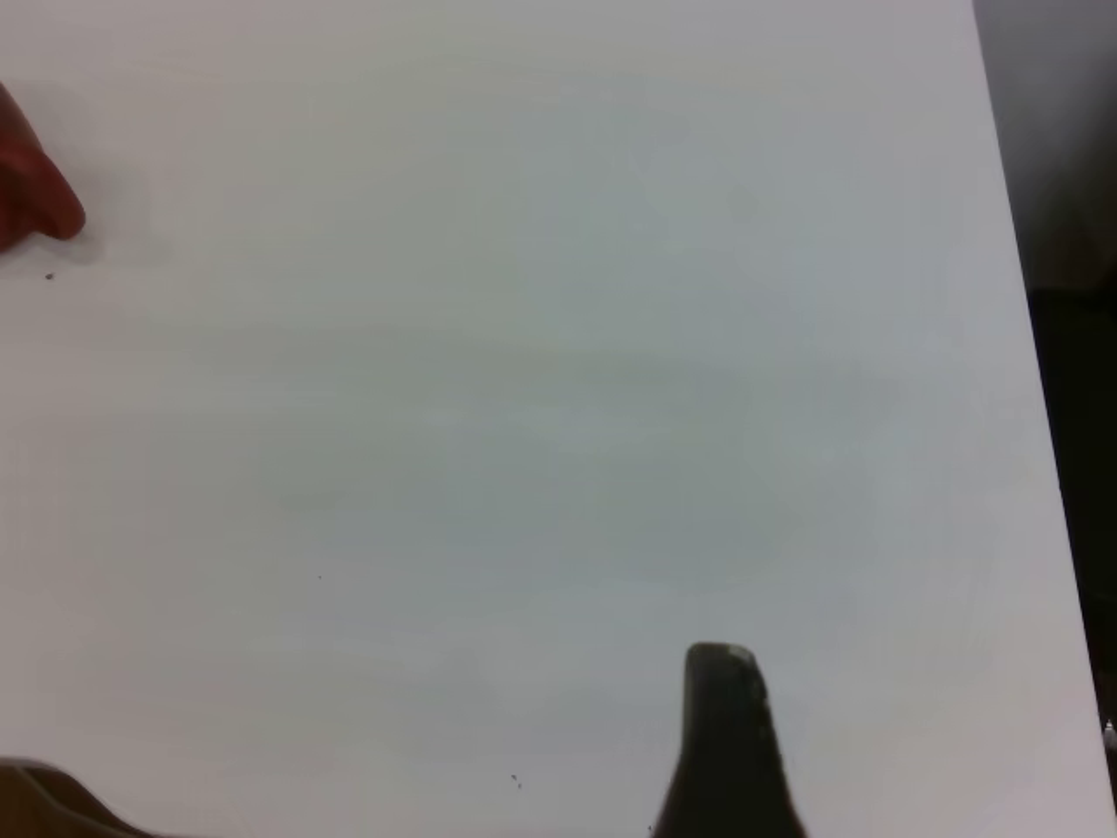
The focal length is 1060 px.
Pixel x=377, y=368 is 0 mm above the table.
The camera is 462 mm above the table.
